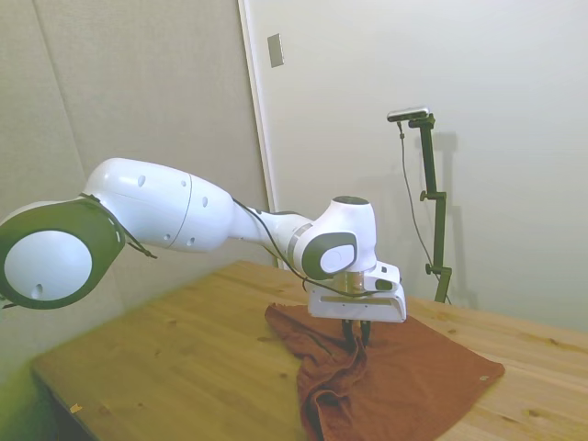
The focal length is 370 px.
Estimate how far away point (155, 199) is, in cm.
45.0
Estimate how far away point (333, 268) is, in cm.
62.0
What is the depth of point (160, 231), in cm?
46.6
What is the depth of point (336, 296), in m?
0.74
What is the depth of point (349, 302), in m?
0.73
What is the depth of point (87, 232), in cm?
37.2
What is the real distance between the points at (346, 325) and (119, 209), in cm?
50.8
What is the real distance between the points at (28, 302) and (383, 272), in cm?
54.8
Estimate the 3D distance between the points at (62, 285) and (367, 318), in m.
0.54
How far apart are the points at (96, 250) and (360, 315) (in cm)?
51.5
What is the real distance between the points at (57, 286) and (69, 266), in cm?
2.2
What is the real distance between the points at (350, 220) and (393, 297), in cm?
18.0
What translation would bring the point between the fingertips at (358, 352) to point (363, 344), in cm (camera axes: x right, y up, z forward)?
0.6, 2.3, -2.3
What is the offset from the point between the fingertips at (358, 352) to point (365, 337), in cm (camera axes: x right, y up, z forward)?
0.8, 4.1, -3.0
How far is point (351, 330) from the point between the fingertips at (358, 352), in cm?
6.5
